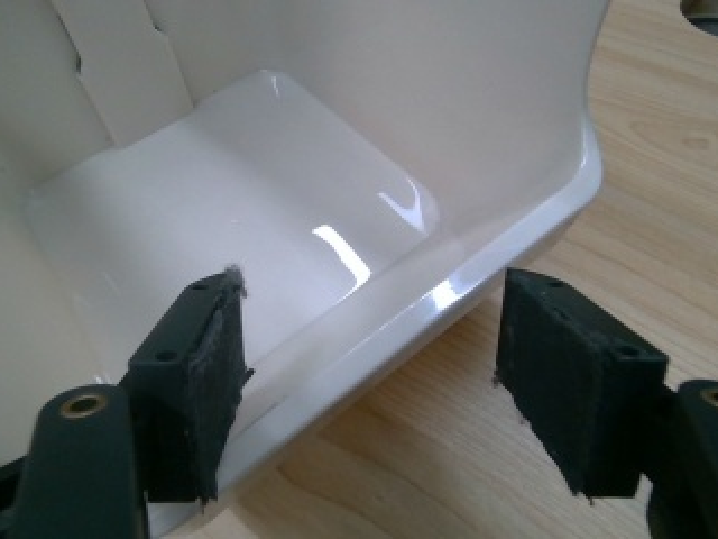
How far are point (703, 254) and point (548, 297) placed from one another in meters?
0.124

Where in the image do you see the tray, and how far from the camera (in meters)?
(225,203), 0.191 meters

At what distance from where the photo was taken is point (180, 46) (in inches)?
7.99

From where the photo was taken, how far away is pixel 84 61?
0.183 meters

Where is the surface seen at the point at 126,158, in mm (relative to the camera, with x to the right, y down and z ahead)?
(-101, -48, 205)

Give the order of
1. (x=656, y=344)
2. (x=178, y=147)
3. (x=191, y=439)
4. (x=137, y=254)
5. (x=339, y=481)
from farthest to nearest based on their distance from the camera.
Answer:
1. (x=178, y=147)
2. (x=137, y=254)
3. (x=656, y=344)
4. (x=339, y=481)
5. (x=191, y=439)

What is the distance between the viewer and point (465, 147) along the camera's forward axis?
0.167m

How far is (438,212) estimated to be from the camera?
18.5 cm

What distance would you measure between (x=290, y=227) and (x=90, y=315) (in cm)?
7.8

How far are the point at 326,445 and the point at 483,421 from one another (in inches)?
1.81

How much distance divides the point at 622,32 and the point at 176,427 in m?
0.274

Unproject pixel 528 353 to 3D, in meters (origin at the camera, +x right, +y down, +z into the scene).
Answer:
(0.030, 0.015, 0.089)

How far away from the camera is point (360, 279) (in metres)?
0.170

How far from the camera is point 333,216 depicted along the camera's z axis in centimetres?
18.5

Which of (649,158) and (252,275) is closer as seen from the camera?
(252,275)

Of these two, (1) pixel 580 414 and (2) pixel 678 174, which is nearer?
(1) pixel 580 414

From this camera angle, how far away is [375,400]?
14.7 cm

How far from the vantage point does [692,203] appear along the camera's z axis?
0.613 feet
